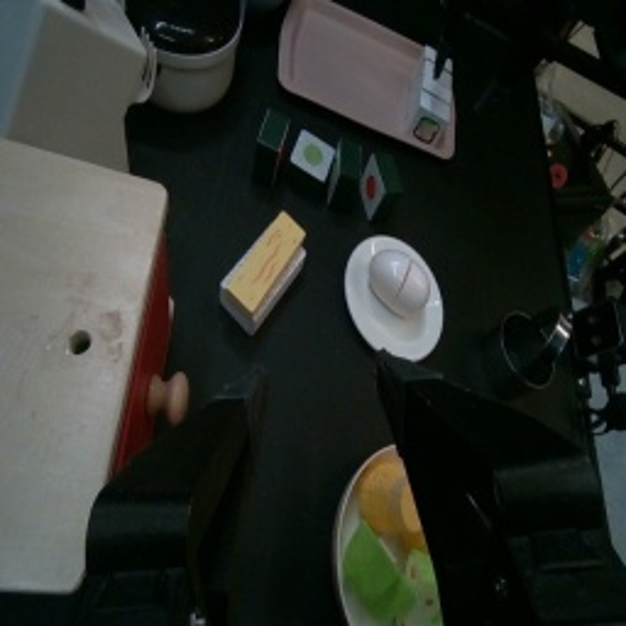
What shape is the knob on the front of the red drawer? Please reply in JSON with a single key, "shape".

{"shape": "round"}

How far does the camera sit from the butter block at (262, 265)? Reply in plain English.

Somewhere near 33.5 centimetres.

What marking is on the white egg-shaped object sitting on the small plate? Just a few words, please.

A thin reddish line

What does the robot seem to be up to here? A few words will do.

Handling toy food on a table

